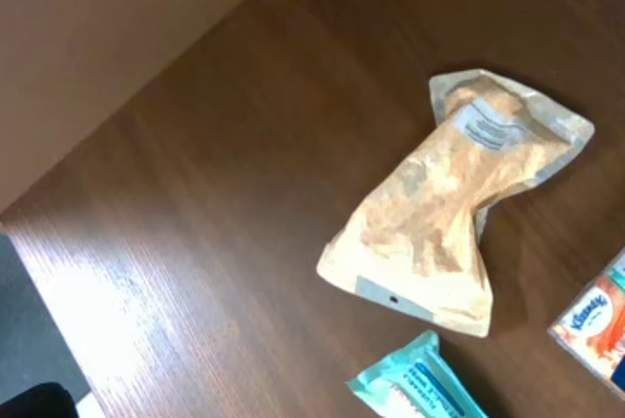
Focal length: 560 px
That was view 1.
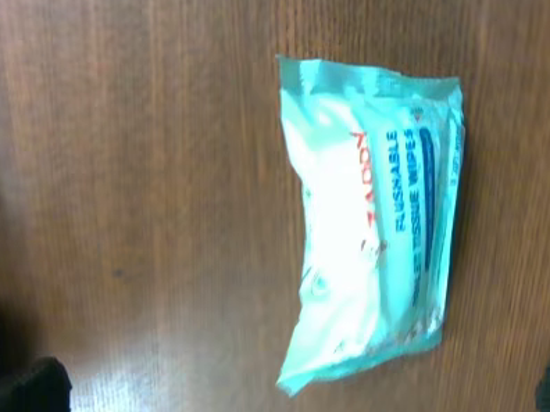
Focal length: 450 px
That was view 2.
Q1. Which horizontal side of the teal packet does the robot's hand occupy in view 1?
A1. left

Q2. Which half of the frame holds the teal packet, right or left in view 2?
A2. right

